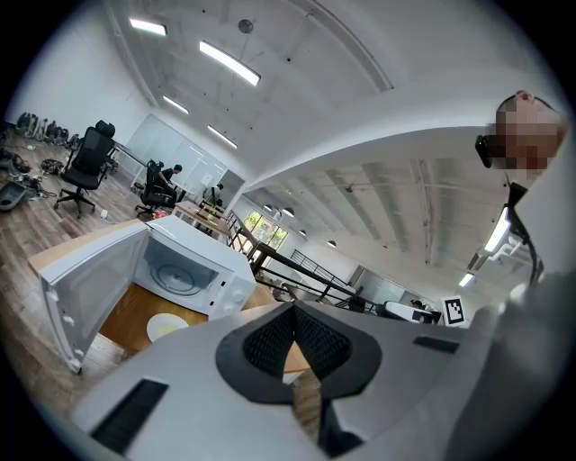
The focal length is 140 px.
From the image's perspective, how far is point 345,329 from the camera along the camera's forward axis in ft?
0.204

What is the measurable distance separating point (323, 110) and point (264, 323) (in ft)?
10.166

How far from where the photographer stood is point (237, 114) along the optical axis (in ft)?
10.691

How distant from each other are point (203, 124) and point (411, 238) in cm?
806.5

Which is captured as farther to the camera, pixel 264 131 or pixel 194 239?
pixel 264 131

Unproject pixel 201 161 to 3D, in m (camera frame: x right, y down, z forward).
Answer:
(-3.221, -2.585, 4.089)

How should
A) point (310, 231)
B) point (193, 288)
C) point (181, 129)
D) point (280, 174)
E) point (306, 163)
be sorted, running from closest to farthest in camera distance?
point (193, 288)
point (306, 163)
point (280, 174)
point (181, 129)
point (310, 231)

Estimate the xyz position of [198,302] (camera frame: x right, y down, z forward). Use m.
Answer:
(-0.375, 0.284, 0.461)

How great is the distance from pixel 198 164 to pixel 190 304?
5411mm

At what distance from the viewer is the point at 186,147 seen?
3.681 metres

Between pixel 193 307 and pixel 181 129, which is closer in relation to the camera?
pixel 193 307

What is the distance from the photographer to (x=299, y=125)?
8.780 ft

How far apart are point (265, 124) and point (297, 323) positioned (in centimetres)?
443.5

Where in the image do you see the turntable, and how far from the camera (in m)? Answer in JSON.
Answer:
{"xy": [171, 277], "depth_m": 0.464}

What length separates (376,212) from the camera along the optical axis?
12.232 ft

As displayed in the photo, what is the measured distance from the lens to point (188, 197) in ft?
13.537

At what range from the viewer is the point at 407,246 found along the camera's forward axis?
153.67 inches

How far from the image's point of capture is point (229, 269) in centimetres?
46.8
